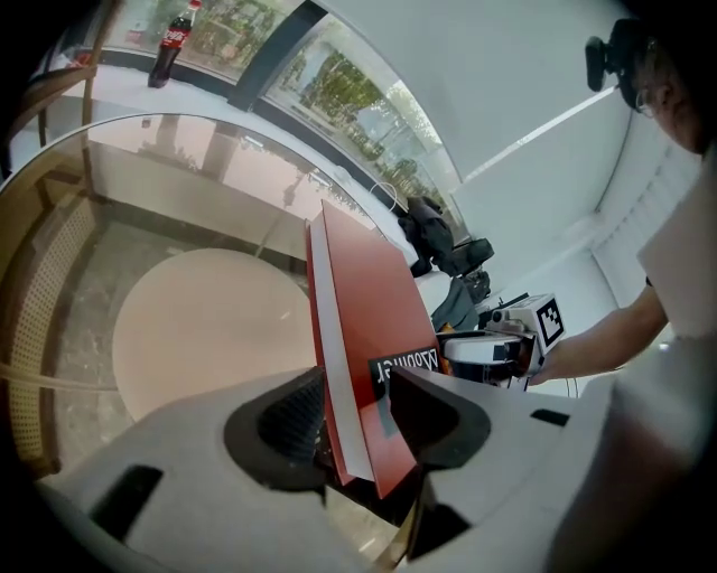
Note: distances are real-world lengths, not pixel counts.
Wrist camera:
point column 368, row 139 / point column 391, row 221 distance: 38.2 centimeters
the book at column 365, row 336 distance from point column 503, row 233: 152.8 centimeters
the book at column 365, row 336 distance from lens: 11.2 centimeters
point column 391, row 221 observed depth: 75.8 centimeters
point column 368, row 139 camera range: 59.3 centimeters
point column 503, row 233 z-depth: 105.4 centimeters
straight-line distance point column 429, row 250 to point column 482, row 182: 44.6 centimeters
